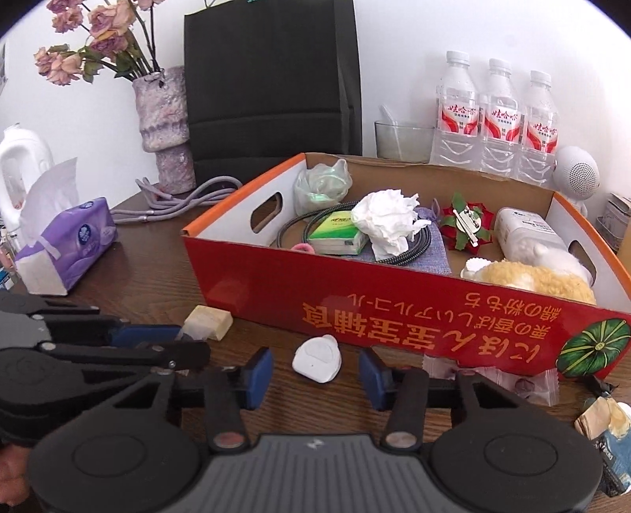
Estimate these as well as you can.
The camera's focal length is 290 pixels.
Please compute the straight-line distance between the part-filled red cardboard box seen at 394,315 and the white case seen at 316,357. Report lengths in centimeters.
5.2 cm
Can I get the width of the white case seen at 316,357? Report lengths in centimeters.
2.8 cm
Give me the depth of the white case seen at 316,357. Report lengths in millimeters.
172 mm
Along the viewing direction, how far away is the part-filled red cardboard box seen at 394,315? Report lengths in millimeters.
160 mm
